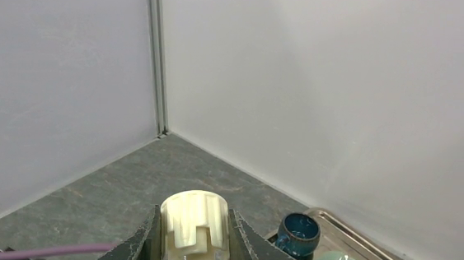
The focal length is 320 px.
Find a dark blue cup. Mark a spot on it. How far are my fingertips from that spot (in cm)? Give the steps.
Where the fingertips would meet: pixel (196, 217), depth: about 14.9 cm
Dark blue cup: pixel (298, 231), depth: about 69.3 cm
Forward = object depth - fingertip depth = 69.3 - 14.9 = 54.4 cm
Right of the fingertips: about 21.3 cm
Down from the fingertips: about 10.7 cm
Straight-line distance = sqrt(forward^2 + right^2 + down^2) = sqrt(54.4^2 + 21.3^2 + 10.7^2) = 59.4 cm
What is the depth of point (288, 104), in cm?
75.5
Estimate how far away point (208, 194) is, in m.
0.143
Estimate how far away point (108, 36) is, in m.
0.843
